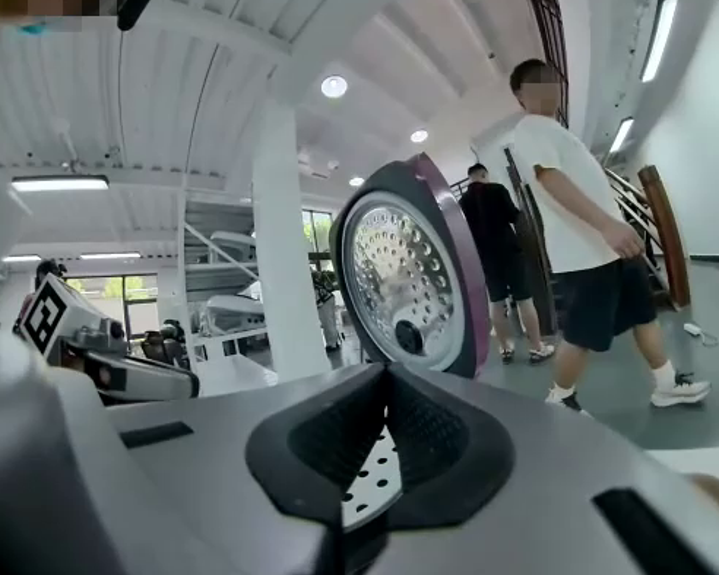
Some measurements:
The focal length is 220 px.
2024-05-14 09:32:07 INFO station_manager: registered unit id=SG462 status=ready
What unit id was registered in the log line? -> SG462
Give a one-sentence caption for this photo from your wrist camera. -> A wide-angle view over a gripper shows a round, dimpled metal object with a purple edge, with people in a bright white hall behind it.
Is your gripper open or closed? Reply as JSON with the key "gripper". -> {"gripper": "closed"}
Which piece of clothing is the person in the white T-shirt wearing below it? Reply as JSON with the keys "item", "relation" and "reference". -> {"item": "dark shorts", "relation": "under", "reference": "white T-shirt"}
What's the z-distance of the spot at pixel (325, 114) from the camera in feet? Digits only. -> 16.2
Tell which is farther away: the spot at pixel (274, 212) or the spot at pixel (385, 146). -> spot at pixel (385, 146)
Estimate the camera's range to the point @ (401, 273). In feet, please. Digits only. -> 0.8
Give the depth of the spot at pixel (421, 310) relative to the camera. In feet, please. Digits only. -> 0.8
